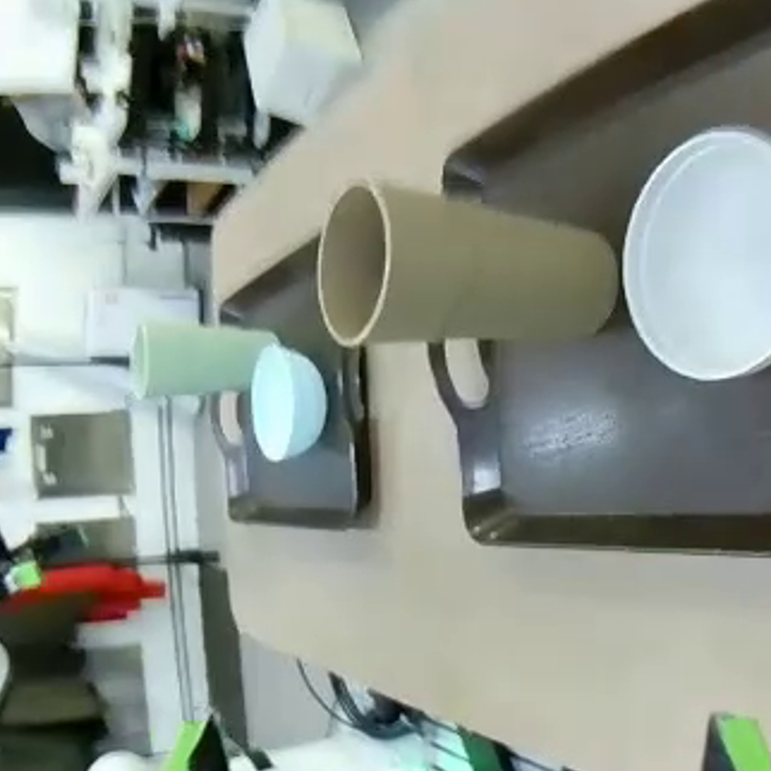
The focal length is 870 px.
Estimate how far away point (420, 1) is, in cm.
238.1
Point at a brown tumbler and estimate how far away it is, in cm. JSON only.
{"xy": [468, 266], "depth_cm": 44.3}
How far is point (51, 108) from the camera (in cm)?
328.1
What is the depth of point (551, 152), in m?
0.54
